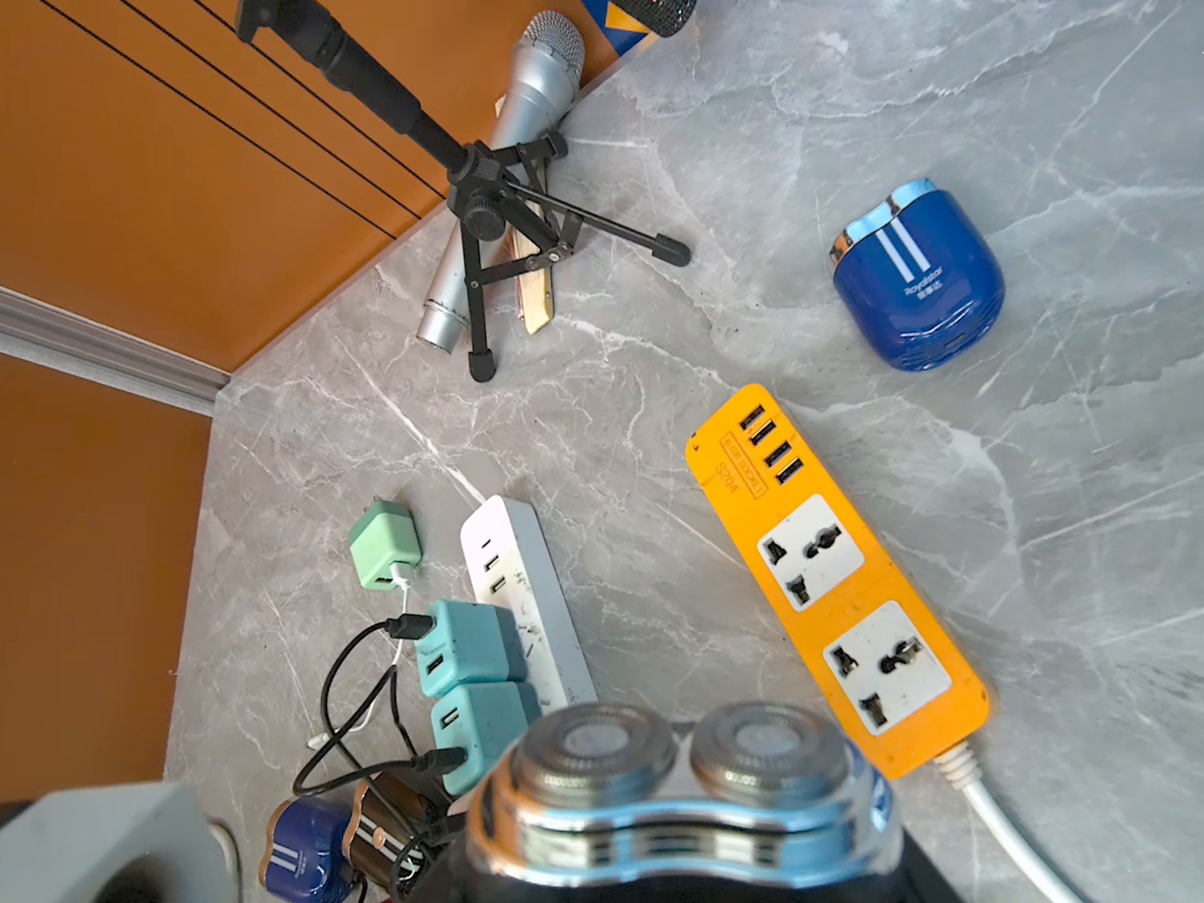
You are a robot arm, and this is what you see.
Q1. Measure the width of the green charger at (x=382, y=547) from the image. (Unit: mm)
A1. 49 mm.

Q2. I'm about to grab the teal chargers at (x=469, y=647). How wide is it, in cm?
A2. 4.9 cm.

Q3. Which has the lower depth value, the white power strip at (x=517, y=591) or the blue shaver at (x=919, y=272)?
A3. The blue shaver.

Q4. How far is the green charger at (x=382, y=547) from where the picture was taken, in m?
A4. 0.400 m.

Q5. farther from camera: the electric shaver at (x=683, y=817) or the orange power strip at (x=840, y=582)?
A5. The orange power strip.

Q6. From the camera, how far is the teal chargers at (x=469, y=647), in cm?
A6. 28.2 cm.

